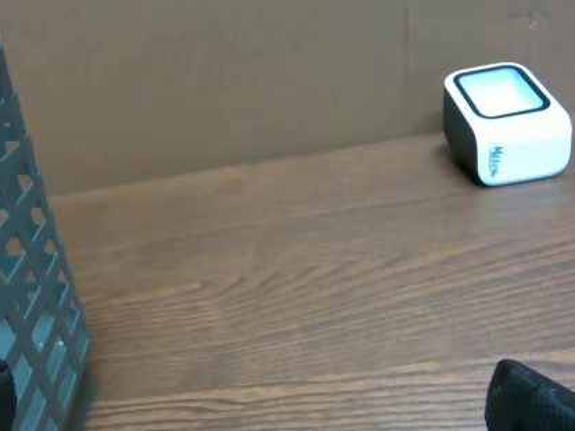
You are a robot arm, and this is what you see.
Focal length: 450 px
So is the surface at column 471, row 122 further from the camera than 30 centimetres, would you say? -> Yes
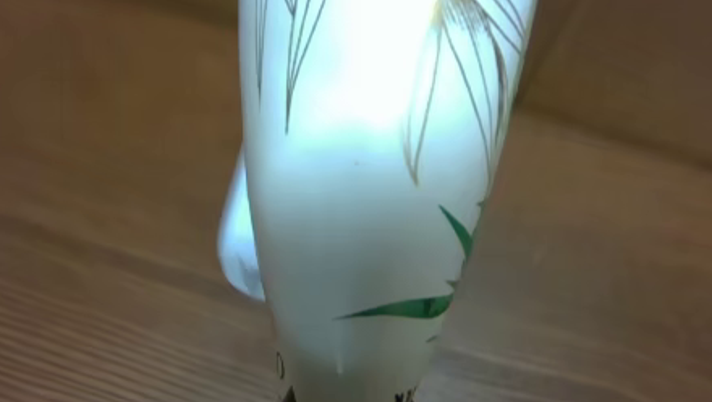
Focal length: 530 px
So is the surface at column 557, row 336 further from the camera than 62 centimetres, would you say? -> No
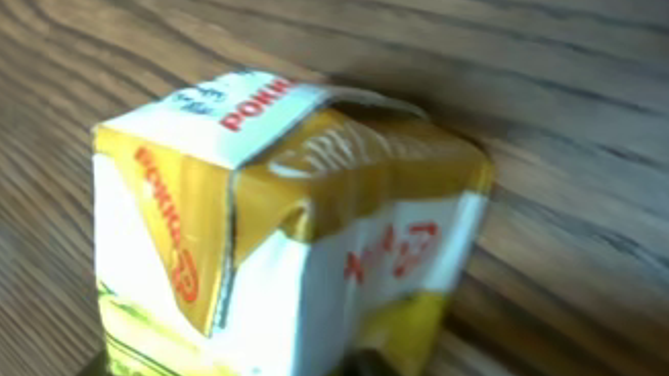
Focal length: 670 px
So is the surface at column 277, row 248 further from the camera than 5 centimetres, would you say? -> Yes
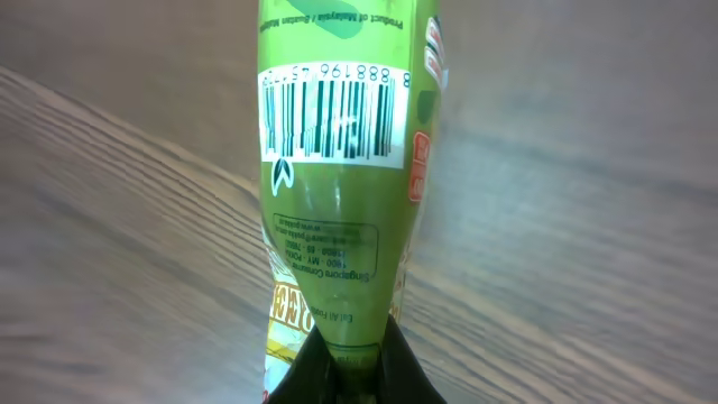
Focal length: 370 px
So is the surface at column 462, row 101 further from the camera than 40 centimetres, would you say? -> No
